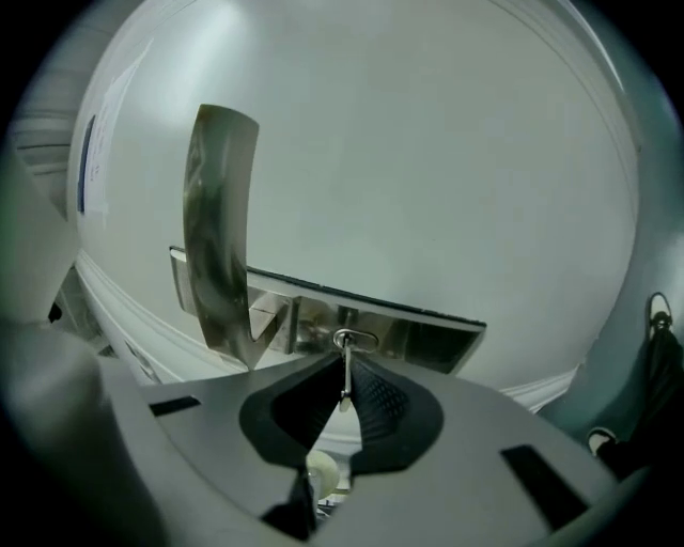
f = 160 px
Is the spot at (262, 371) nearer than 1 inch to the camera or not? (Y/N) N
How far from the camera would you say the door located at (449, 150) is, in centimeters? 8.6 centimeters
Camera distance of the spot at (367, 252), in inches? 4.5 inches
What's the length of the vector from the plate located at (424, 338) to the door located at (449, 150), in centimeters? 14.9 centimeters
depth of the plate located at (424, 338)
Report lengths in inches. 5.0 inches
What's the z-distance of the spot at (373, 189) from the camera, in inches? 3.9 inches
